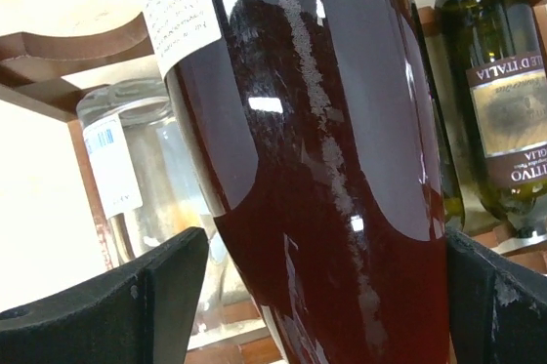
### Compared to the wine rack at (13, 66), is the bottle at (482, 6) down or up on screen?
up

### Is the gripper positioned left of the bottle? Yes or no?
Yes

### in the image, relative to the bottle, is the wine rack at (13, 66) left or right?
left

